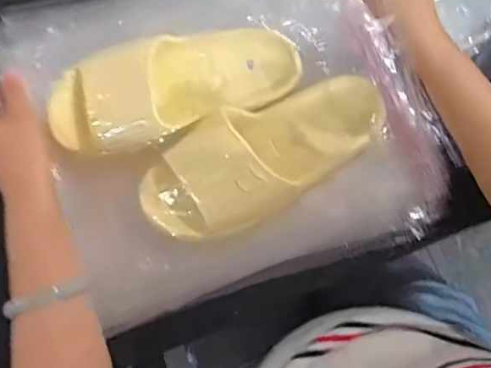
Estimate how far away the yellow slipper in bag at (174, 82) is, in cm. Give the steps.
Endpoints: (48, 128), (295, 45)
True size ≈ 24.9 cm
Size in the image = √((295 − 48)² + (128 − 45)²) = 261 px
Focal length ≈ 520 px
Distance = focal length × true size / size in the image = 520 × 24.9 / 261 = 49.6 cm
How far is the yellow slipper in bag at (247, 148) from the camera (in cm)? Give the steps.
Endpoints: (145, 213), (381, 95)
True size ≈ 24.3 cm
Size in the image = √((381 − 145)² + (213 − 95)²) = 264 px
Distance = focal length × true size / size in the image = 520 × 24.3 / 264 = 47.9 cm
